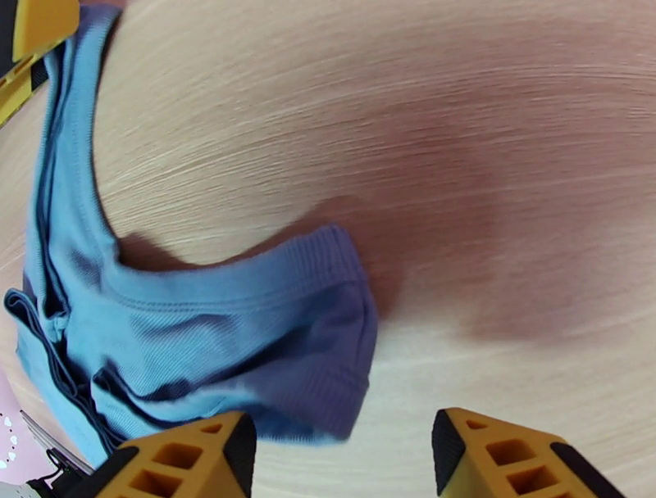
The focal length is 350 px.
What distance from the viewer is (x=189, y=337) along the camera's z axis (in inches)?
5.50

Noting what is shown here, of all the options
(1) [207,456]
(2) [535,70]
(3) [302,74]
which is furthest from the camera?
(3) [302,74]

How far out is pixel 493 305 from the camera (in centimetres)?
10.8

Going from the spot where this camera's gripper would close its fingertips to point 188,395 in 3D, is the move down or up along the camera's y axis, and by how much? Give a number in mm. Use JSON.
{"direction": "down", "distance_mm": 19}

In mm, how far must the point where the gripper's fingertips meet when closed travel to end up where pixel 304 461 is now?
84

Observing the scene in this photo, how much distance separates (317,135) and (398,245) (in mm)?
45

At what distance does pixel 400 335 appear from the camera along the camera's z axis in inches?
4.72

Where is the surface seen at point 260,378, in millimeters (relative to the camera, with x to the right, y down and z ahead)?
(-30, 46, 123)

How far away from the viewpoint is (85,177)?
14.7cm

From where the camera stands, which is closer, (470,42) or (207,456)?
(207,456)

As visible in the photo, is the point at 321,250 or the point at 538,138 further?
the point at 321,250

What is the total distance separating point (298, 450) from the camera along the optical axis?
0.492 ft

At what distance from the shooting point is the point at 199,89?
4.62 inches

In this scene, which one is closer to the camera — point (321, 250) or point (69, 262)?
point (321, 250)

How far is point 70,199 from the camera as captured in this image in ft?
0.508

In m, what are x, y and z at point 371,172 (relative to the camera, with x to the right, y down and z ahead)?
(0.010, -0.027, 0.109)

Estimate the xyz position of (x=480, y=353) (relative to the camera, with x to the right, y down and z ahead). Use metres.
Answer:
(0.051, 0.034, 0.113)

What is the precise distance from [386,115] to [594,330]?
10.8 cm

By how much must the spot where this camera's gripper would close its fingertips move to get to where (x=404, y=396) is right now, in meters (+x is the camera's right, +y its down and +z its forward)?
(0.023, 0.005, 0.036)

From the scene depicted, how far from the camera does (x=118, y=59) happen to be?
125 mm

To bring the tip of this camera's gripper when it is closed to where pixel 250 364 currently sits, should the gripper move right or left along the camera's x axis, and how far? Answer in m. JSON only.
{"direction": "left", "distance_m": 0.039}

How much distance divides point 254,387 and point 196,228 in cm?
6.7

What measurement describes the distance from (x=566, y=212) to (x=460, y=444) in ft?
0.257

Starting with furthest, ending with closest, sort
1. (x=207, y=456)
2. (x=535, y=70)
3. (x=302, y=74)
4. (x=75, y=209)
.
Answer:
(x=75, y=209)
(x=302, y=74)
(x=535, y=70)
(x=207, y=456)

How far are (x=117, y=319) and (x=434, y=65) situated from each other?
0.189 metres

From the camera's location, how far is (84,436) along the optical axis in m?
0.195

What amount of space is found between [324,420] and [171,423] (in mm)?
110
